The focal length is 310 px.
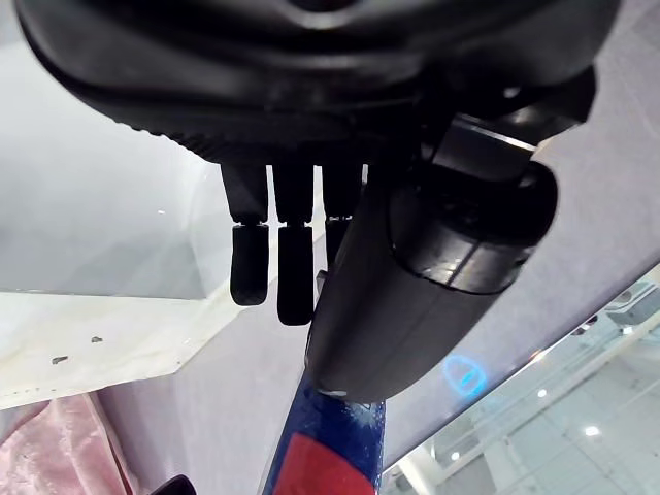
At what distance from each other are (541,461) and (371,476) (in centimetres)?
41.2

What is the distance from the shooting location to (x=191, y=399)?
57.0 cm

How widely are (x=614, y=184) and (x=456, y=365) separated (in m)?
0.317

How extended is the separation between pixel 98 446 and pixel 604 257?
0.845 meters

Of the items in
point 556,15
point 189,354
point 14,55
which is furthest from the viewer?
point 189,354

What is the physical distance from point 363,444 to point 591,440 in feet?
1.391

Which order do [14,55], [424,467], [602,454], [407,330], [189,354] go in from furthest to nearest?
1. [189,354]
2. [424,467]
3. [602,454]
4. [14,55]
5. [407,330]

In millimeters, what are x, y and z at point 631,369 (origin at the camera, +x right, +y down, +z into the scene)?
(337, 129, 361)

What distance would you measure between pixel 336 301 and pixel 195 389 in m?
0.615

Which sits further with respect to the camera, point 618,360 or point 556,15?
point 618,360

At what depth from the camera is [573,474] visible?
361 millimetres

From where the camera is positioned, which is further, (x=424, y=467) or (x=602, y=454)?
(x=424, y=467)

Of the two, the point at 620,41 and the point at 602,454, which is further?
the point at 620,41

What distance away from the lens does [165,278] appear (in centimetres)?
33.2

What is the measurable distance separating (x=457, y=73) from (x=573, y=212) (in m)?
0.476

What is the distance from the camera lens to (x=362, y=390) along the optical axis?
7.7cm

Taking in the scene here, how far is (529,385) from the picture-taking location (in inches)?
15.53

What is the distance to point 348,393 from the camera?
7.9 cm

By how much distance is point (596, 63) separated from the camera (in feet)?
1.439

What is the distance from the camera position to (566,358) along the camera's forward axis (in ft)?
1.271

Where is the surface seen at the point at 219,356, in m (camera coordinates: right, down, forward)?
(-0.223, 0.175, 0.564)

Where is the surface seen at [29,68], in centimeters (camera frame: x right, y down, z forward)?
(-20.9, -12.7, 20.4)

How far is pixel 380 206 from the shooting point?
0.054m
